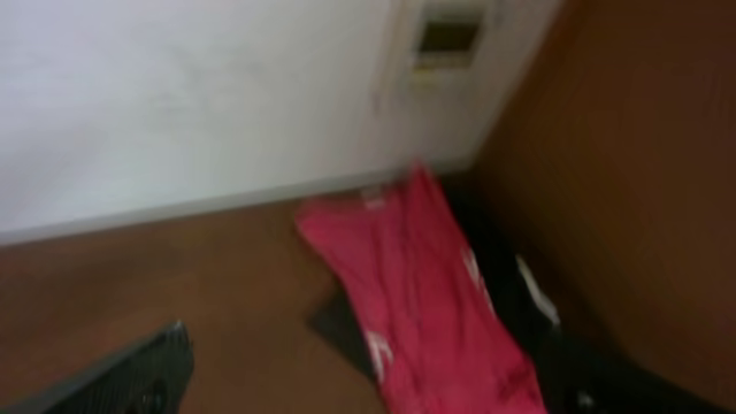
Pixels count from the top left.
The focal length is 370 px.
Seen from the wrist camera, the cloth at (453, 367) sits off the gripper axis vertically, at 235 mm down.
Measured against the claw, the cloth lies right.
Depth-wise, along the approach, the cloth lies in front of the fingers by 204 mm.
